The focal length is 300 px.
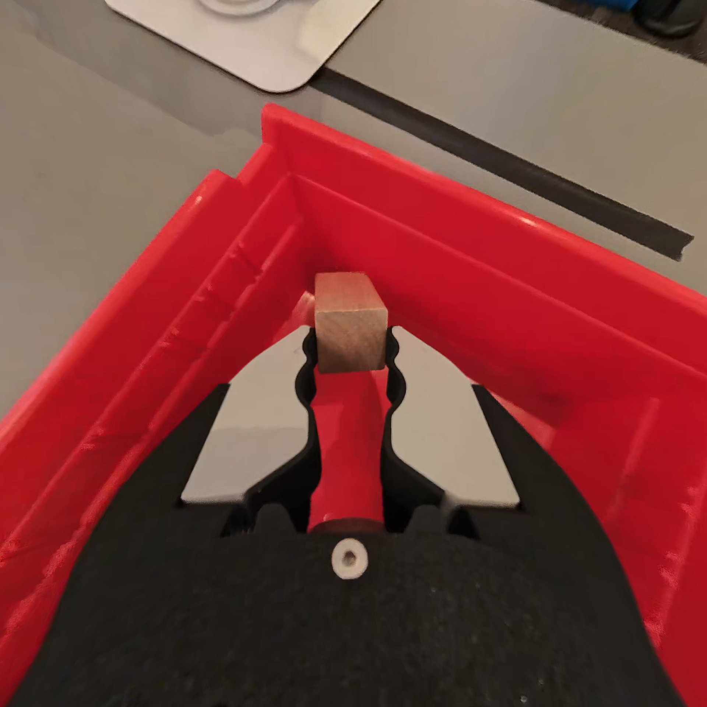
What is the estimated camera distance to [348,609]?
4.4 cm

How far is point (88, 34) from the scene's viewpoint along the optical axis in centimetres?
26.7

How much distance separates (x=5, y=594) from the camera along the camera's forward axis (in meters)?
0.113

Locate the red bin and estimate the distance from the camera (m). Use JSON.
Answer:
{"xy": [497, 248], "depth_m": 0.114}

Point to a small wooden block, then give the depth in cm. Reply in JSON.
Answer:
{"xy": [350, 336], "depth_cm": 11.9}

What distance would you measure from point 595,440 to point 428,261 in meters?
0.125

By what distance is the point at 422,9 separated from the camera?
0.264 metres

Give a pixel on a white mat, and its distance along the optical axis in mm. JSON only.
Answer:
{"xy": [248, 42], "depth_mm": 255}

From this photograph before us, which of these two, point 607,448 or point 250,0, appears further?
point 250,0

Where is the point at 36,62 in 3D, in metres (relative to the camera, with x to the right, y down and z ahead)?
(-0.279, -0.256, 0.261)

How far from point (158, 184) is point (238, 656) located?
29.2 cm

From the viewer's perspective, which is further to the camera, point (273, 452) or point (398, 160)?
point (398, 160)

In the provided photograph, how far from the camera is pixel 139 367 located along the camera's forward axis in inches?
4.65

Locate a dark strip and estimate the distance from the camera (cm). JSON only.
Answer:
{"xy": [497, 172], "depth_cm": 22.6}

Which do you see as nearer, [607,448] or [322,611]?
[322,611]

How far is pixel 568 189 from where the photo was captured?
22.1 centimetres

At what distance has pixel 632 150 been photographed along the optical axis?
22.7cm

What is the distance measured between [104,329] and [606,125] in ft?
1.164

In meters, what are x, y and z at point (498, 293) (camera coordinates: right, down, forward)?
(0.065, -0.027, 0.133)

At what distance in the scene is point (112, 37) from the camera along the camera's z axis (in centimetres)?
26.6

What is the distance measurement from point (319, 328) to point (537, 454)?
81 millimetres
